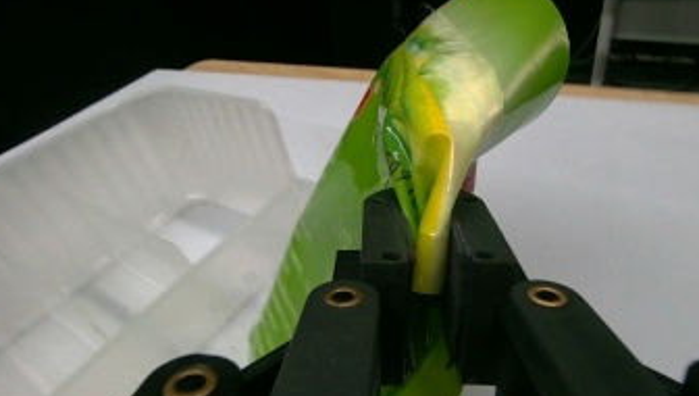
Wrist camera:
How far are the tray at [96, 261] and the bag at [460, 73] from each other (cm)? No need to be exact. -> 30cm
How far are the spot at pixel [296, 126] and the spot at pixel [523, 367] from each other (cm)? No need to be exact. -> 39cm
How far are the spot at pixel [675, 32] and the spot at pixel [650, 128] from each other (cm)? No need to be exact. -> 127cm
How far are the spot at pixel [535, 294] and the spot at pixel [206, 111] from each other (cm)? No need to be exact. -> 28cm
is the tray at [96, 261] closer than 80cm to the camera
Yes or no? -> yes
Is the gap between the camera and the bag at [460, 73] smaller than 4cm? Yes or no? -> no
Of the spot at pixel [675, 32] and the spot at pixel [206, 111], which one is farther from the camera? -> the spot at pixel [675, 32]
